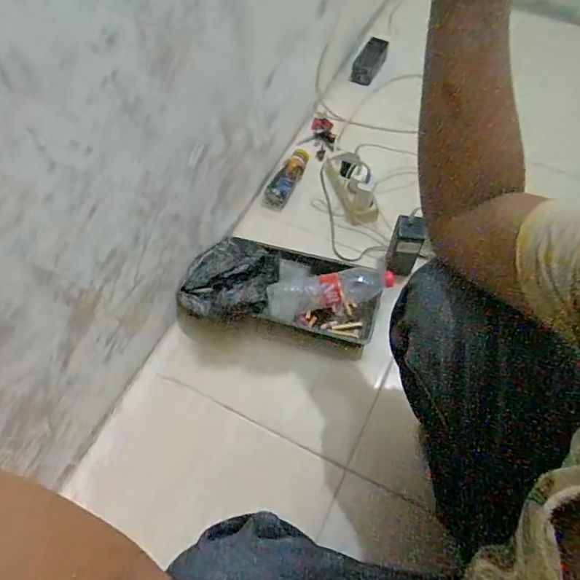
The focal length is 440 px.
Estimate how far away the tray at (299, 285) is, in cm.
84.1
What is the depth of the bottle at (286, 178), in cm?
99.2
